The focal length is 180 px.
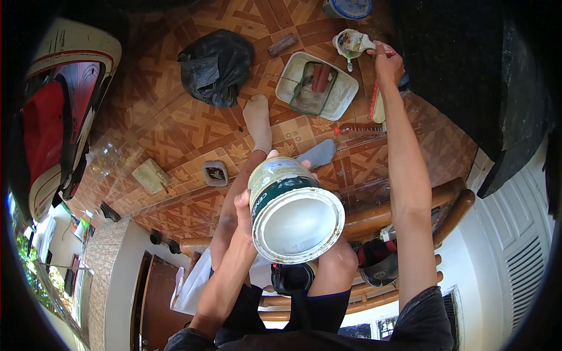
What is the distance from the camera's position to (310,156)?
0.743 meters

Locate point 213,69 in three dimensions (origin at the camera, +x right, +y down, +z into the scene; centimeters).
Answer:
(-18.1, -26.4, 37.1)

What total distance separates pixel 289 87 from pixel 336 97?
184mm

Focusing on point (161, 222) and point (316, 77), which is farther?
point (161, 222)

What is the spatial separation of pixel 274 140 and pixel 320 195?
60.5 centimetres

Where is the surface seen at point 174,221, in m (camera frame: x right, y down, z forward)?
(-0.833, 0.359, 1.138)

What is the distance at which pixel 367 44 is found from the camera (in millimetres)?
345

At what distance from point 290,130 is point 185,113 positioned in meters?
0.457

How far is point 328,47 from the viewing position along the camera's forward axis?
0.493 meters

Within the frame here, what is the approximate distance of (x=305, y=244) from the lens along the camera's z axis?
25.0cm

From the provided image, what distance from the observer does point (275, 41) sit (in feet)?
1.569

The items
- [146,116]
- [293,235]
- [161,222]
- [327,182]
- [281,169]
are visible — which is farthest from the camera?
[161,222]

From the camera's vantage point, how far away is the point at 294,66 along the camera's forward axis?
0.544 metres

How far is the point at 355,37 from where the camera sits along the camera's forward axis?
373 mm

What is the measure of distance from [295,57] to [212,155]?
56.7cm

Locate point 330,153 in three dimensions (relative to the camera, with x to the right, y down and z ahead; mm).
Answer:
(196, -89, 757)

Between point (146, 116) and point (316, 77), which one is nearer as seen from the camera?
point (316, 77)

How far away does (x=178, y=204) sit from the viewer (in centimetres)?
100.0

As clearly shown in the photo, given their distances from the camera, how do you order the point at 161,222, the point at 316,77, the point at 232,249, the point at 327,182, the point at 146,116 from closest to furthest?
the point at 232,249, the point at 316,77, the point at 146,116, the point at 327,182, the point at 161,222

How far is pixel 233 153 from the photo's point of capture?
80.4 cm

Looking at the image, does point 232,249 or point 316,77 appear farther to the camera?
point 316,77

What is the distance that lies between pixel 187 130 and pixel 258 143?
34.1 centimetres

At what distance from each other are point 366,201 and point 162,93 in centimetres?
124.5
